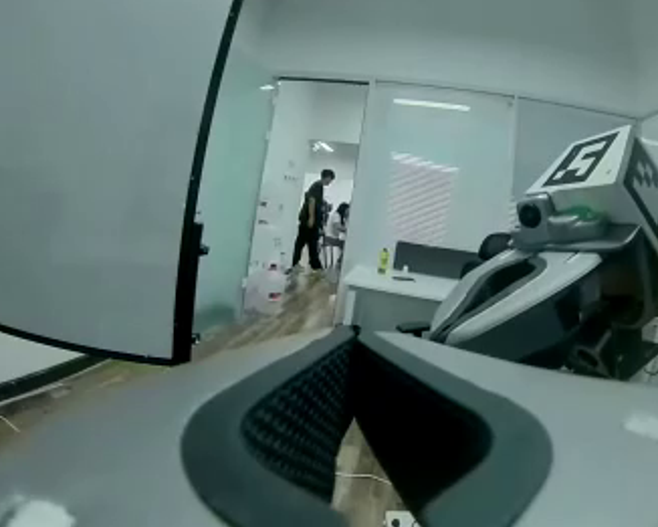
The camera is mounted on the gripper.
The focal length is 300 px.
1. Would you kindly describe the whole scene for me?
The camera looks out over the pale and dark parts of a gripper into a white room with a wood-look floor and glass partitions. A large grey-white panel with a black frame stands on the left, while a grey and white device with a black-and-white square marker is on the right. In the background there is a white desk with a yellow-green bottle on it, and a person in dark clothes can be seen through an open doorway.
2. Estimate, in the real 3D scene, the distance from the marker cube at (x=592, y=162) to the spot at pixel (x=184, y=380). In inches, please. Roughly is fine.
9 inches.
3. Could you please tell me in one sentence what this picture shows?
It is a wide-angle view from a gripper in a bright office-like room, with a whiteboard-like panel on the left, a device carrying a black-and-white marker on the right, and people visible through a doorway.
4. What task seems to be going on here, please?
No clear task; the gripper appears empty.
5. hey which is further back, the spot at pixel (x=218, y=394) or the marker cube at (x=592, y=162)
The marker cube at (x=592, y=162).
